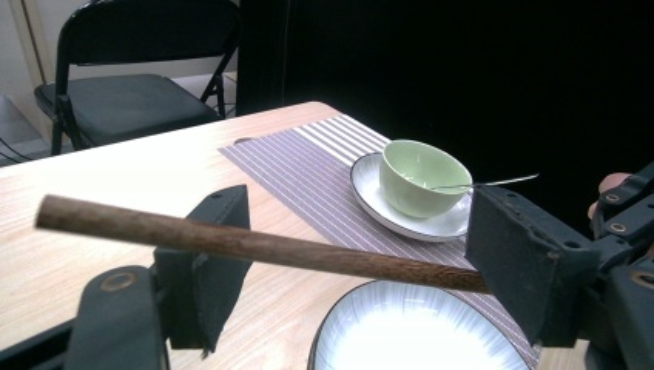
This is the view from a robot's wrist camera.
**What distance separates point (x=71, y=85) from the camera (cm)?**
96.3

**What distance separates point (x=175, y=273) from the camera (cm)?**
6.5

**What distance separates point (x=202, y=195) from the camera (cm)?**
39.6

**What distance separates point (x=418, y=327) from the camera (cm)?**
30.0

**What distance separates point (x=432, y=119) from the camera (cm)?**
125.7

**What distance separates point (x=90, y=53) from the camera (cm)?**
69.1

